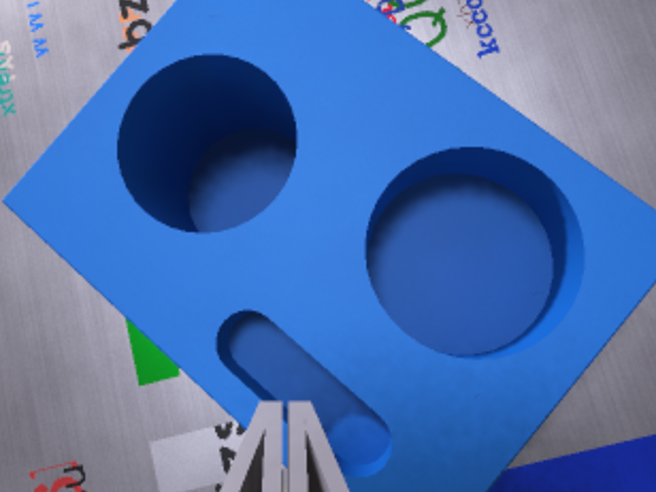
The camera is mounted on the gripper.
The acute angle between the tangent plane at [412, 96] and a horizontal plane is 0°.
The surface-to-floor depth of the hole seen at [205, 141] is 3 inches.
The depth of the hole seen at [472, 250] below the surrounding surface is 1 inch.
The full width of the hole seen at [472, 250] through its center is 2 inches.
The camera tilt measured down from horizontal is 83°.
